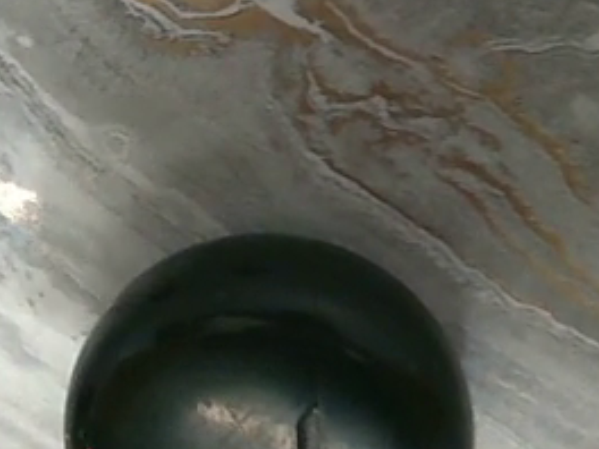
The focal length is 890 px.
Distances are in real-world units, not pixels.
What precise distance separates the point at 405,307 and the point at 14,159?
53 millimetres

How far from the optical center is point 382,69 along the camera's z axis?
0.106 meters

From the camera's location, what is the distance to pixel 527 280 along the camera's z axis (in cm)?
11.5

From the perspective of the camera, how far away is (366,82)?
107mm

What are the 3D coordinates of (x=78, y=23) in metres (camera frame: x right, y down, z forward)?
(-0.027, -0.025, 0.107)

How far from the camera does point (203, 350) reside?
0.331 ft

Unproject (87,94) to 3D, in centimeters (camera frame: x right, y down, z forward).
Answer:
(-2.7, -1.6, 11.0)

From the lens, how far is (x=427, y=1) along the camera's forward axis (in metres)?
0.102

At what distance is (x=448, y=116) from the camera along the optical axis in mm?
107

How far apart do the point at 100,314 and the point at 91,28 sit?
3.9 cm

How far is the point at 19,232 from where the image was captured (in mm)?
118

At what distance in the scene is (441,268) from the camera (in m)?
0.115

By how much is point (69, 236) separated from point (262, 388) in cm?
3.5

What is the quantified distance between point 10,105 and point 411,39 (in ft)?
0.168

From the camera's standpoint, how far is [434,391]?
10.6 centimetres

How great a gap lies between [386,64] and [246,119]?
1.9cm

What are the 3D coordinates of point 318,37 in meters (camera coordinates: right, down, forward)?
(0.002, -0.023, 0.105)
